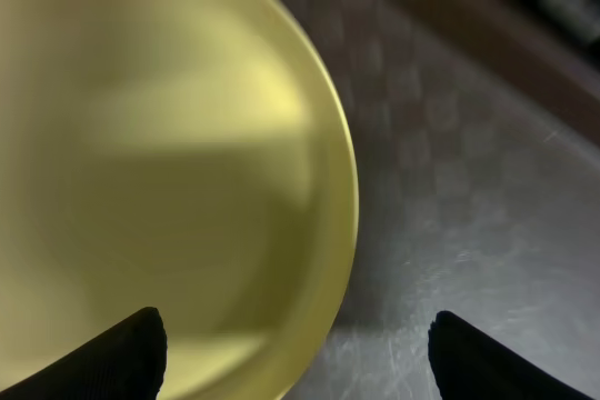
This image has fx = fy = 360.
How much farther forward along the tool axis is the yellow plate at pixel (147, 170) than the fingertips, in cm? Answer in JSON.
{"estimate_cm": 6.1}
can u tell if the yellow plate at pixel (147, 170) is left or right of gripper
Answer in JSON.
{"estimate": "left"}
